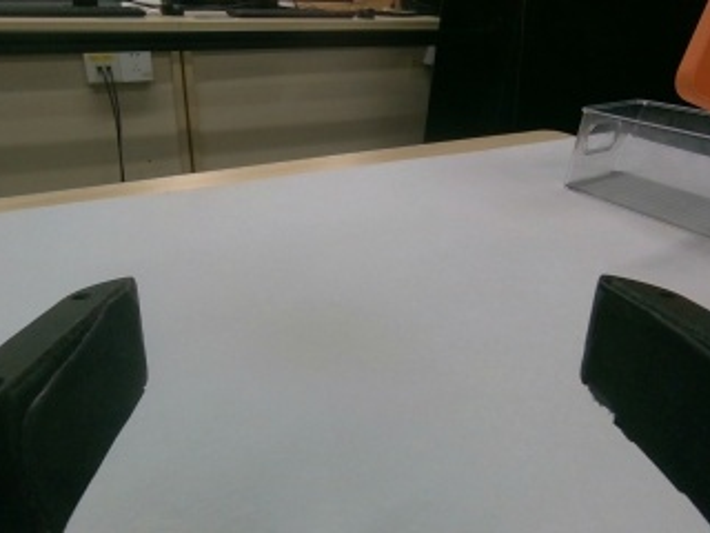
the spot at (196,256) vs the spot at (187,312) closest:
the spot at (187,312)
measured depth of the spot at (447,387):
224 mm
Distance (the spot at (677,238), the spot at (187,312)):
364 mm
